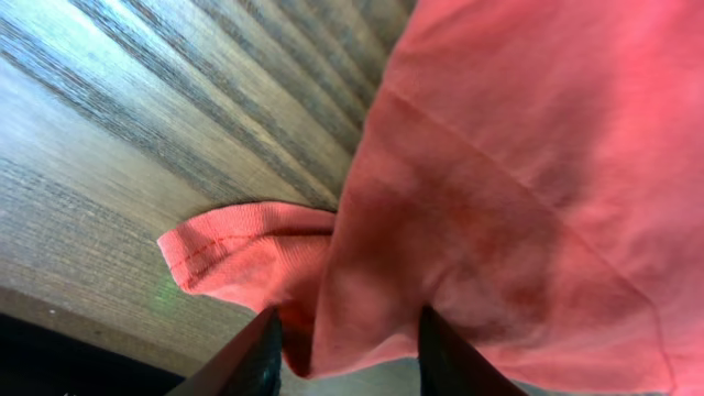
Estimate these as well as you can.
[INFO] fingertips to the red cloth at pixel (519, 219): 5.3 cm.
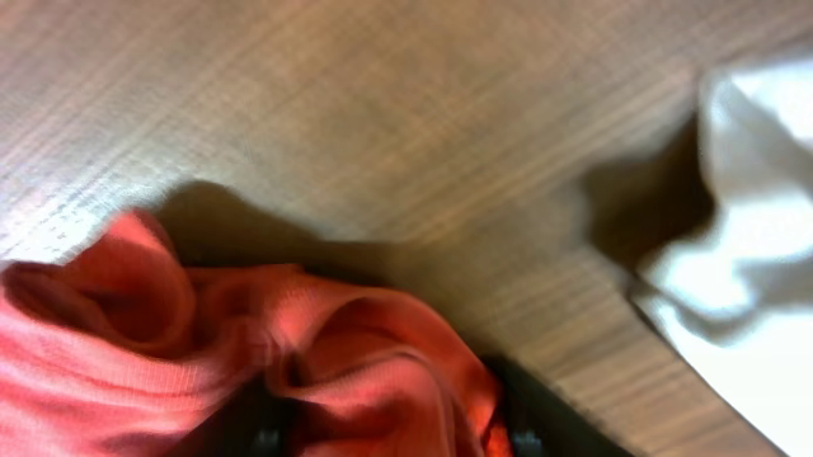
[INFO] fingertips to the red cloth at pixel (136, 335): 5.6 cm.
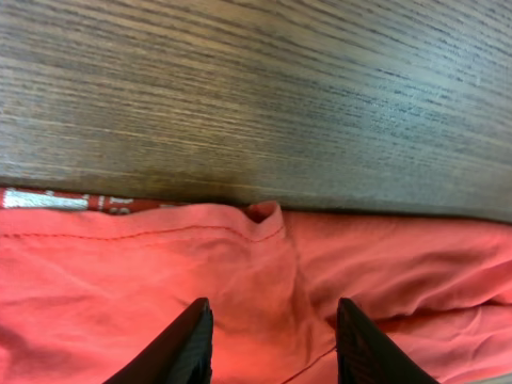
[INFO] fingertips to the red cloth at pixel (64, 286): 8.9 cm.
